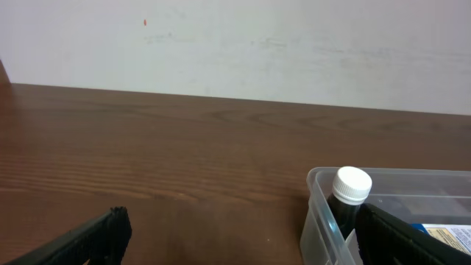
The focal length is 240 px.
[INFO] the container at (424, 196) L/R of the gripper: right
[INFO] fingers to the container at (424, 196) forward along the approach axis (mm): 141
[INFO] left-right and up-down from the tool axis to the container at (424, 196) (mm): right: 213 and down: 111
